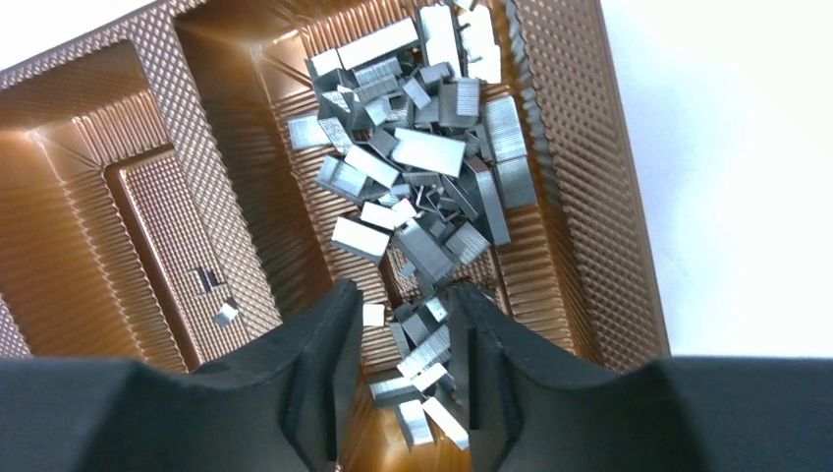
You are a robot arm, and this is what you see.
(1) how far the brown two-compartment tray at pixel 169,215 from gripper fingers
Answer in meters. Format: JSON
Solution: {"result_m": 0.120}
